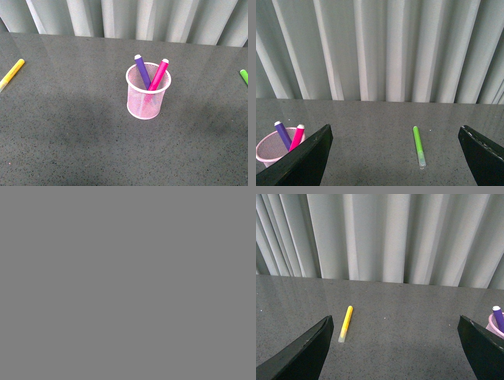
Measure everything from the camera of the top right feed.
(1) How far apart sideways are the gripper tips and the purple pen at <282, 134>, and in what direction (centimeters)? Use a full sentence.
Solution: The off-center distance of the purple pen at <282, 134> from the gripper centerline is 22 centimeters left.
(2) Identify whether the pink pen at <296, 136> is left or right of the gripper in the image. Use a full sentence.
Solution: The pink pen at <296, 136> lies to the gripper's left.
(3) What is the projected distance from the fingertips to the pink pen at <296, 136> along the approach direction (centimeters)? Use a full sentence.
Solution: Only counting the approach direction, the pink pen at <296, 136> is forward of the fingertip plane by 16 centimeters.
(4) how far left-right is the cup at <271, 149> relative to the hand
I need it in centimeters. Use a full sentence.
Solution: Lining my fingers up with the cup at <271, 149> takes a sideways move of 25 centimeters left.
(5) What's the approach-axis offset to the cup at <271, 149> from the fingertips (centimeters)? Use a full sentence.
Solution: Counting only the direction the gripper points, the cup at <271, 149> is ahead of the jaw tips by 15 centimeters.
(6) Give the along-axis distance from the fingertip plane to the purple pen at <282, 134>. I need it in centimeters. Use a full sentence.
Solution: The remaining forward travel before the fingers are even with the purple pen at <282, 134> is 17 centimeters.
